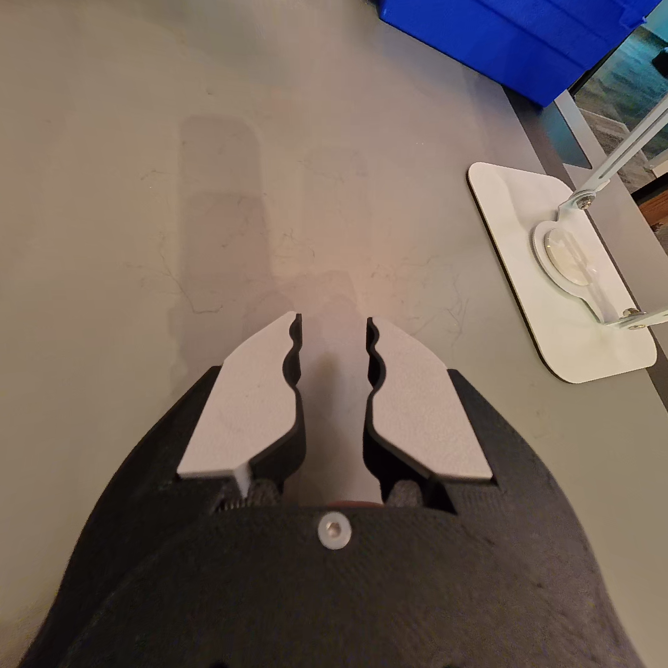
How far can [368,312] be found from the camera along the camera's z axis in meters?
0.182

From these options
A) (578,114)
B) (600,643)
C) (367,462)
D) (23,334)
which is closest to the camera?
(600,643)

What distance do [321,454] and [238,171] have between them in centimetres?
18.3

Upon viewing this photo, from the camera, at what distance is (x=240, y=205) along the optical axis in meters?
0.177

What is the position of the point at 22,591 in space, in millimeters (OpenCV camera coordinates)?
(-106, 88, 95)

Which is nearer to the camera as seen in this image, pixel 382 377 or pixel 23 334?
pixel 382 377

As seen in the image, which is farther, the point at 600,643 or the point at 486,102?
the point at 486,102

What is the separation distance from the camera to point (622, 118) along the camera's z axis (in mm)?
3027

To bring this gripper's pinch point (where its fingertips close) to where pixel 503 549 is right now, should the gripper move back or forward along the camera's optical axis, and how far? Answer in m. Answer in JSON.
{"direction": "back", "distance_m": 0.097}

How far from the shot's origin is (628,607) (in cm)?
17.2

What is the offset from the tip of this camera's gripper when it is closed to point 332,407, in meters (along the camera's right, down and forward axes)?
(-0.001, 0.048, 0.009)

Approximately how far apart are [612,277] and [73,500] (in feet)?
1.474

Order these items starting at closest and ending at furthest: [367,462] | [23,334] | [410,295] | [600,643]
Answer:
[600,643] → [367,462] → [23,334] → [410,295]

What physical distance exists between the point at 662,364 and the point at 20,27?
0.565 m

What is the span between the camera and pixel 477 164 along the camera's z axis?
0.281 metres

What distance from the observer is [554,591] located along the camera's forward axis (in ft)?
0.152

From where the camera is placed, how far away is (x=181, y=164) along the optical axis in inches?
6.78

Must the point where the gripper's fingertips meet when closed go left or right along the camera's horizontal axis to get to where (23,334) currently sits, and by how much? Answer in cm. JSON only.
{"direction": "left", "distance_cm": 13.2}

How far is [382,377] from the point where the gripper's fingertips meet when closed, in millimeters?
59

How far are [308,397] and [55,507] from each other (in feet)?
0.348

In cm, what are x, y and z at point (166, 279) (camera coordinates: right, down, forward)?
(-8.8, -2.8, 14.7)

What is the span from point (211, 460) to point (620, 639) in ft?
0.254

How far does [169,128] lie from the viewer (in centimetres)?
17.8

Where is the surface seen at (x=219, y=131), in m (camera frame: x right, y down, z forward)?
(-0.078, -0.138, 0.191)

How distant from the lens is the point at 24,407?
0.111 m

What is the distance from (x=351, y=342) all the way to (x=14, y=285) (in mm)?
161
